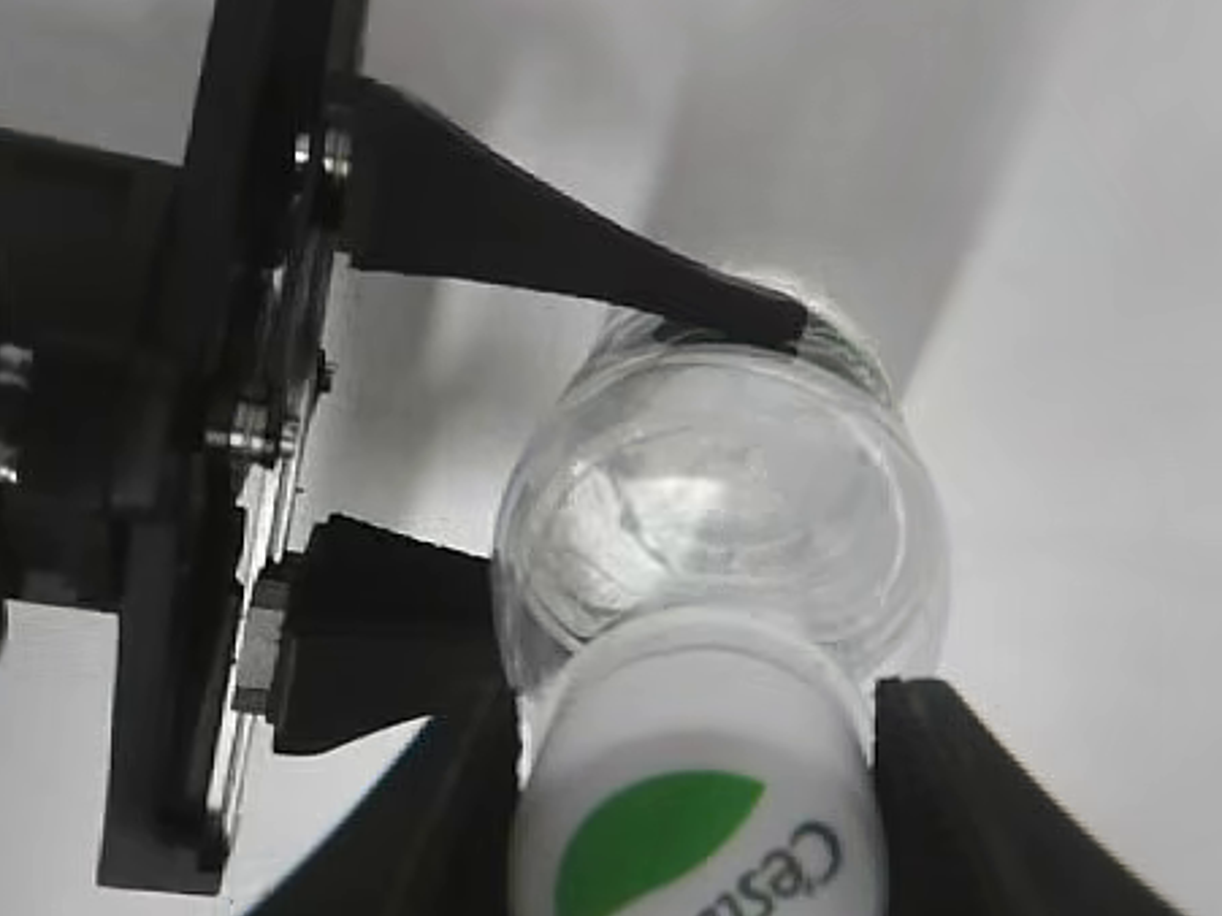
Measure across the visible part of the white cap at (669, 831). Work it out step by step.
Actual size ≈ 2.9 cm
Edge pixels: (516, 831), (879, 831)
Apparent size = 879 - 516 = 363 px
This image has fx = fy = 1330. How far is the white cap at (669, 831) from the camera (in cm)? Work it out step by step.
Depth = focal length · actual size / apparent size = 1330 · 2.9 / 363 = 10.6 cm
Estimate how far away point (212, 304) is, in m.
0.160
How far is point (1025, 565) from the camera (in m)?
0.274
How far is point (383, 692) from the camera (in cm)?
18.9
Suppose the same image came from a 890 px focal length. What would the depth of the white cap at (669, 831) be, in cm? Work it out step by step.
Depth = focal length · actual size / apparent size = 890 · 2.9 / 363 = 7.1 cm
